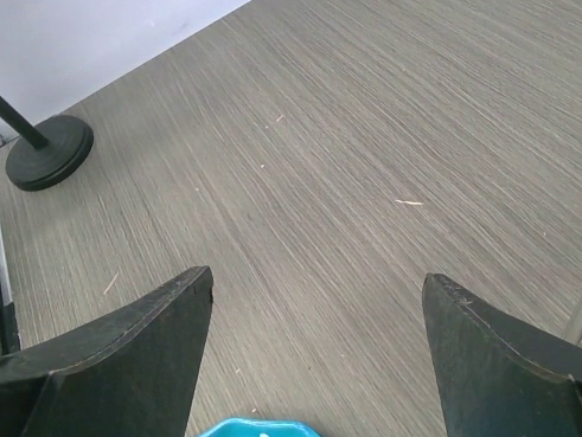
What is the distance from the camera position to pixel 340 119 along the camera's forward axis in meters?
0.486

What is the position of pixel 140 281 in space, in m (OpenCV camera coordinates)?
(-0.142, 0.060, 0.449)

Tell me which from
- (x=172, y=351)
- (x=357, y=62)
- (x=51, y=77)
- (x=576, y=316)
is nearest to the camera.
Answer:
(x=172, y=351)

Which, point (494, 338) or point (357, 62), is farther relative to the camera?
point (357, 62)

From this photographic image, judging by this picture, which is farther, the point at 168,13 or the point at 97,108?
the point at 168,13

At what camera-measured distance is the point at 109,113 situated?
61.7 cm

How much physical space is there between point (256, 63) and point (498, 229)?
1.191 ft

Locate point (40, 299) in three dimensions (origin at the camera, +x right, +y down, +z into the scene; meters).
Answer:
(-0.248, 0.080, 0.476)

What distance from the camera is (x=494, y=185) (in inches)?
15.26

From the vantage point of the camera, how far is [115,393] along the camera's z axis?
0.277 ft

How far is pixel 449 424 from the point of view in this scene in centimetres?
11.6

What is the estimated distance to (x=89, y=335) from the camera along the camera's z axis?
9.2cm

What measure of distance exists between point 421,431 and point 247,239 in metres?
0.223

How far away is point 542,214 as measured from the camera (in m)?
0.359

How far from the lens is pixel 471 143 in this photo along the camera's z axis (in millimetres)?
418

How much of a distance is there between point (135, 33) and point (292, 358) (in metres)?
0.557

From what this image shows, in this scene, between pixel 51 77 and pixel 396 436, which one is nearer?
pixel 396 436

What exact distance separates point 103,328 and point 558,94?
455mm

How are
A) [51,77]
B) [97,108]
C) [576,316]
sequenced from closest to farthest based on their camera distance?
[576,316]
[97,108]
[51,77]

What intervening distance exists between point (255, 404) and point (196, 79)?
41.4 cm

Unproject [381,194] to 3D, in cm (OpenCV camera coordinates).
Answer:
(8.2, -2.1, 41.9)

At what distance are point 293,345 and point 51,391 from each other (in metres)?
0.312

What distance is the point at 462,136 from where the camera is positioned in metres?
0.425
